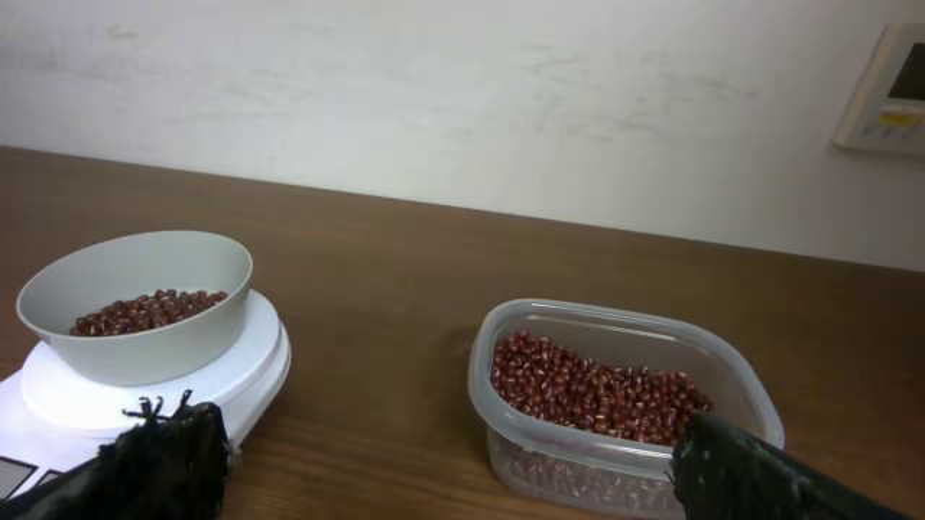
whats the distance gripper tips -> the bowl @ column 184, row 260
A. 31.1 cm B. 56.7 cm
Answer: A
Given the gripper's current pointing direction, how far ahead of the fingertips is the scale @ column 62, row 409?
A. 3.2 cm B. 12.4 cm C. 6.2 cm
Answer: B
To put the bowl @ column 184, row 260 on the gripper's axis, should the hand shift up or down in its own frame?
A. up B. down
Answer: B
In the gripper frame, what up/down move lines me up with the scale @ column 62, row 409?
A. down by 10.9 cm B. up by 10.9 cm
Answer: A
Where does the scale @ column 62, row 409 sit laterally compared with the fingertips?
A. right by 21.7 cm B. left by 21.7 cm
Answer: B
